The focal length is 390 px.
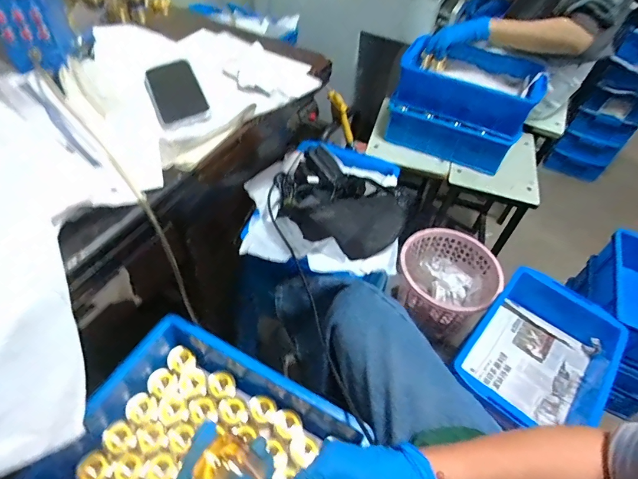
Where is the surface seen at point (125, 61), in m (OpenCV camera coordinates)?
(-0.323, -0.297, 0.643)

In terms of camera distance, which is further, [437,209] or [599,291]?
[437,209]

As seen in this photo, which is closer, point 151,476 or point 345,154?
point 151,476

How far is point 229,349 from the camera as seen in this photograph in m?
0.551

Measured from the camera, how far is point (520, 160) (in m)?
1.088

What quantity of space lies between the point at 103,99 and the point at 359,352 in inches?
20.59

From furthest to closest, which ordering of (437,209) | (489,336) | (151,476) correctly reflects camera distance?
(437,209) > (489,336) > (151,476)

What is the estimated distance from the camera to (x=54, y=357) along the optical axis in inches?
14.57

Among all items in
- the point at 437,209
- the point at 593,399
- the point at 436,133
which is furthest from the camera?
the point at 437,209

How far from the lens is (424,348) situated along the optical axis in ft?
1.723

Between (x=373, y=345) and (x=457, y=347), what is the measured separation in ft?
2.483

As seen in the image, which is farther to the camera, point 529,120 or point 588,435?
point 529,120

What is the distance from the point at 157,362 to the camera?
1.951 feet

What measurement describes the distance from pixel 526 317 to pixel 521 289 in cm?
6.5

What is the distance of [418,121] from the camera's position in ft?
3.406

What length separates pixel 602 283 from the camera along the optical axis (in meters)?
1.111

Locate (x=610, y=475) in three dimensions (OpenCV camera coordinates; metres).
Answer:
(0.241, 0.195, 0.318)

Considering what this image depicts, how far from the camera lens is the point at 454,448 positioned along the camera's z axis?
0.339 metres

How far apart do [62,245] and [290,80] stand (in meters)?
0.439

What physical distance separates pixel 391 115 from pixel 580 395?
78.2 centimetres

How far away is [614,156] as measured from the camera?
164.7cm

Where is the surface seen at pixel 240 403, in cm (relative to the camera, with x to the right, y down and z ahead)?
(-11.5, 24.1, 56.5)

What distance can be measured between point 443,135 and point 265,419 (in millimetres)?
835
